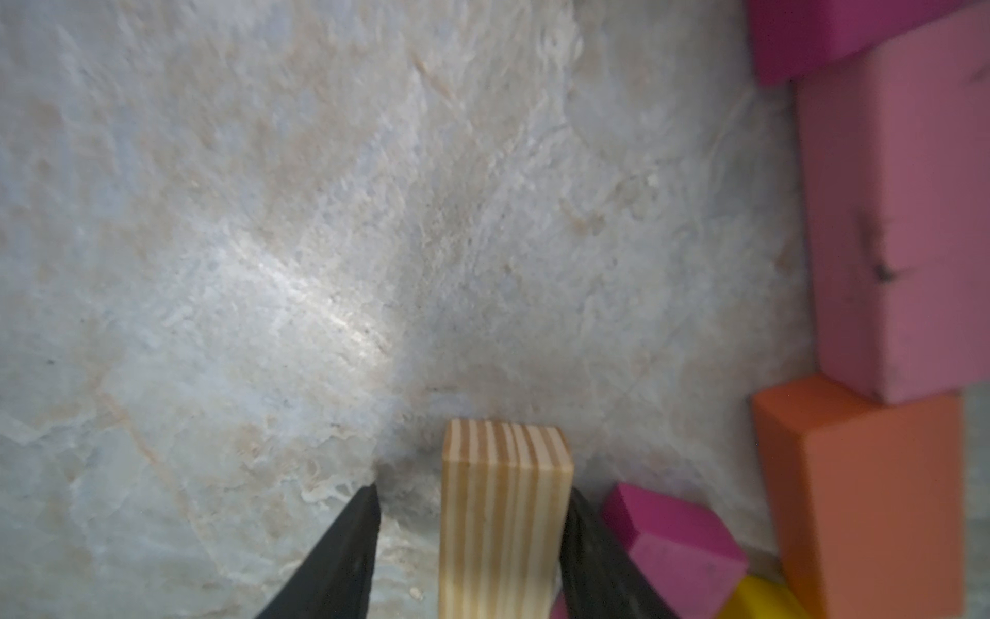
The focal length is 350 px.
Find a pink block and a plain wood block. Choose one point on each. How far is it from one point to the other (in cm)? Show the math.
Pink block: at (874, 254), depth: about 6.1 cm
Plain wood block: at (507, 462), depth: about 7.8 cm
Gap in the image plane: about 7.6 cm
Depth gap = 7.8 - 6.1 = 1.7 cm
Total distance = sqrt(gap in the image plane^2 + depth gap^2) = sqrt(7.6^2 + 1.7^2) = 7.8 cm
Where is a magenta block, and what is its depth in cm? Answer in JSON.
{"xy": [672, 534], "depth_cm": 8.2}
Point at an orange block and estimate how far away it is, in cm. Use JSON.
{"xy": [861, 462], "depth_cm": 7.2}
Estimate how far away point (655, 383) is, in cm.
8.8
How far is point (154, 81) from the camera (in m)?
0.073
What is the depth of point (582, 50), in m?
0.068
